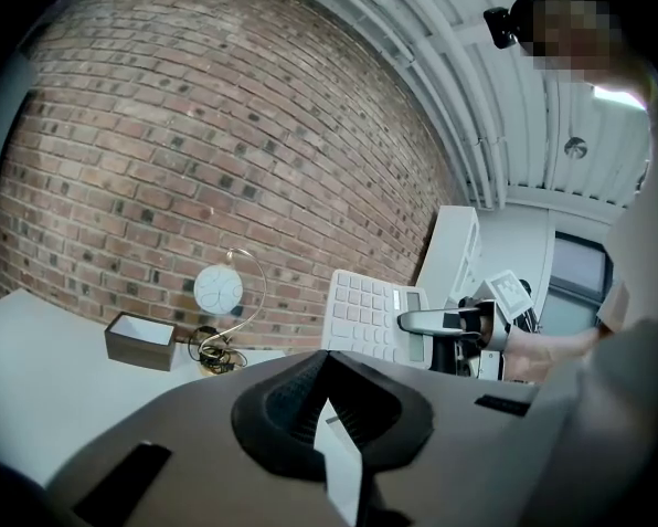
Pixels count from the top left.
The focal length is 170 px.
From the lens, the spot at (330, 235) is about 70.7 cm away.
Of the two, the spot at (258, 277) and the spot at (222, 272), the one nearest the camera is the spot at (222, 272).
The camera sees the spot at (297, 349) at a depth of 74.4 cm.
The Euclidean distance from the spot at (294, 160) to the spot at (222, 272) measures 45.2 cm.
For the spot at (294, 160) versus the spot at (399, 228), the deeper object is the spot at (399, 228).
